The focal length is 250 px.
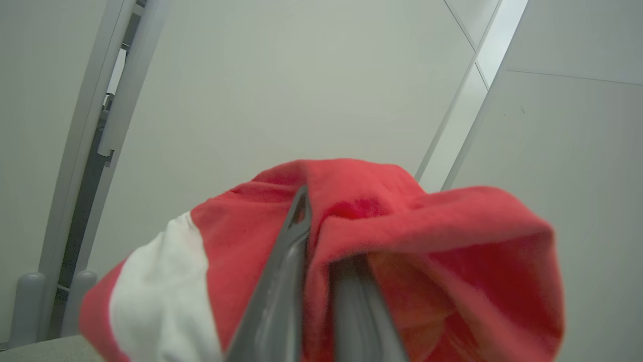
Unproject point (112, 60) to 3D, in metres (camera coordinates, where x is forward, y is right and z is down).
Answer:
(0.385, -0.335, -0.195)

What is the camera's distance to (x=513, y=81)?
806 millimetres

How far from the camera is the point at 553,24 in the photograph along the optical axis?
762mm

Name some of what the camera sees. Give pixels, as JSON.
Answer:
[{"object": "white-striped garment", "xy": [432, 236]}]

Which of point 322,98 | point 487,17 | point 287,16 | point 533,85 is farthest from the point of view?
point 487,17

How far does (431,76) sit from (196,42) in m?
0.818

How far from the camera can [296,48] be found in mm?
561

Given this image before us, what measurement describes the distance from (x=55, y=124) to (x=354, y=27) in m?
0.654

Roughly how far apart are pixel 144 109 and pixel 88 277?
0.359m

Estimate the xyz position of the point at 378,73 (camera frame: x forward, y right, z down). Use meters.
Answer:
(0.746, 0.182, -0.325)

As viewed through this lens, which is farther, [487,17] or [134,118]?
[487,17]

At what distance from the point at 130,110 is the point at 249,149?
0.784 ft

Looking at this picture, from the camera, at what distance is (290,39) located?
0.545 metres

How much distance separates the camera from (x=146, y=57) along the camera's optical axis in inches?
16.09

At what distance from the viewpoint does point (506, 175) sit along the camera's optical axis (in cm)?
78.5

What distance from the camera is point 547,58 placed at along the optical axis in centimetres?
75.2

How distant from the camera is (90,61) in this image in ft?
1.208

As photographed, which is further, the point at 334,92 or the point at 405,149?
the point at 405,149
